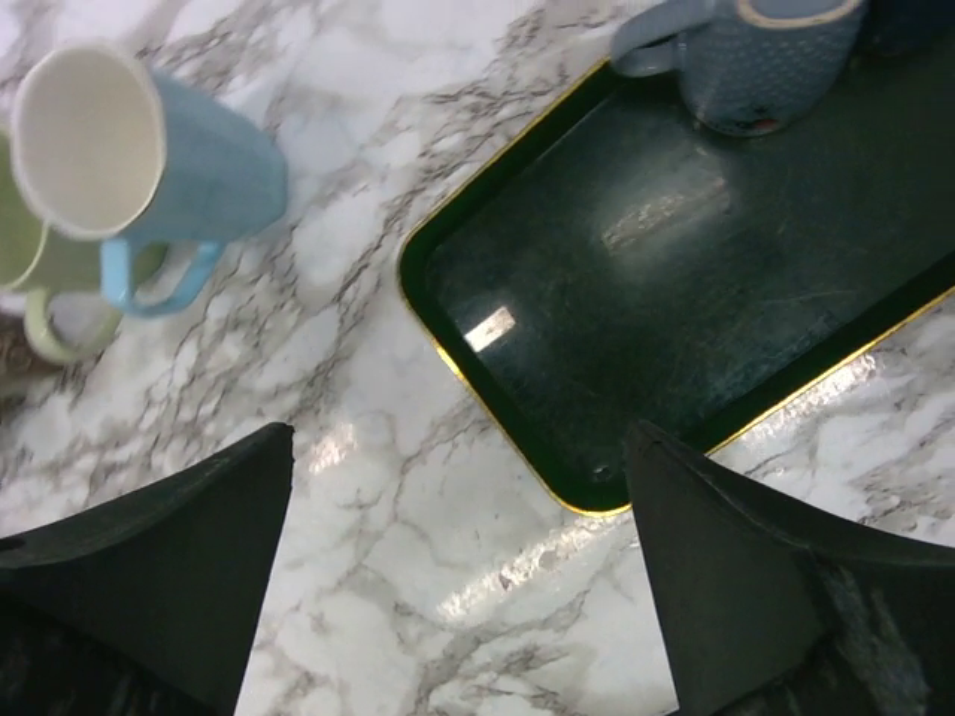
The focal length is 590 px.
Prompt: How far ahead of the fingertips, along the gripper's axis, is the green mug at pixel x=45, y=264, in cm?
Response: Around 15 centimetres

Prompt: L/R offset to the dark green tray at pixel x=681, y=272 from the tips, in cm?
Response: 11 centimetres right

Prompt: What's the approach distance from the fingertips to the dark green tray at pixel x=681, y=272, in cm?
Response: Around 14 centimetres

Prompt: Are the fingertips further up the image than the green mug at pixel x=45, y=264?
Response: No

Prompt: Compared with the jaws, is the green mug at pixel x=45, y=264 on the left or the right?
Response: Left

